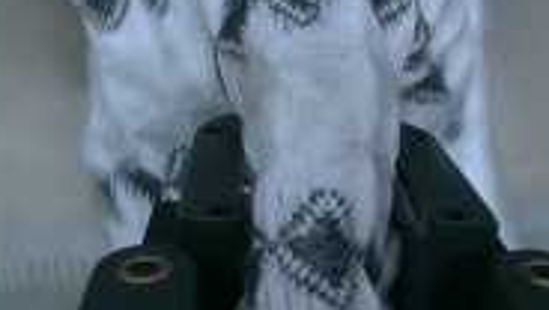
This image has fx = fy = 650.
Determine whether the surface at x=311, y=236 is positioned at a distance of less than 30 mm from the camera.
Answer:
no
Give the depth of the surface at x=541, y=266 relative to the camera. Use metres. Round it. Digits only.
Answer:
0.07
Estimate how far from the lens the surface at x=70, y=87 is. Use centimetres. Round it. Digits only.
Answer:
13
